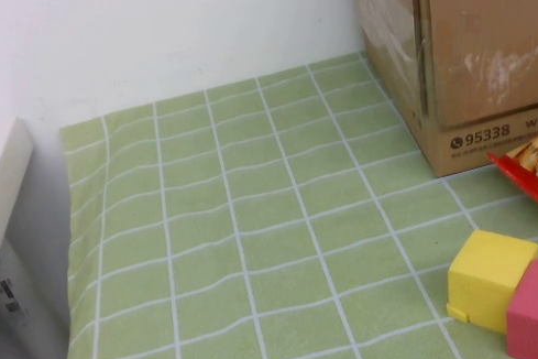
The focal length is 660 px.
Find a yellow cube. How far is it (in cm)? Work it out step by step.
Location: (492, 262)
Edge pixels: (469, 320), (505, 235)
Size in pixels = sqrt((505 - 469)**2 + (320 - 235)**2) = 92 px
Physical size ~ 4.9 cm
Distance = focal length * physical size / size in pixels = 660 * 4.9 / 92 = 35.2 cm
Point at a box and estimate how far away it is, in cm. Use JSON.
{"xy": [482, 65], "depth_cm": 40.2}
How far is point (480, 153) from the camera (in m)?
0.450
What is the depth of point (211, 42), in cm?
59.9
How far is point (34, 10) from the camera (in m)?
0.556
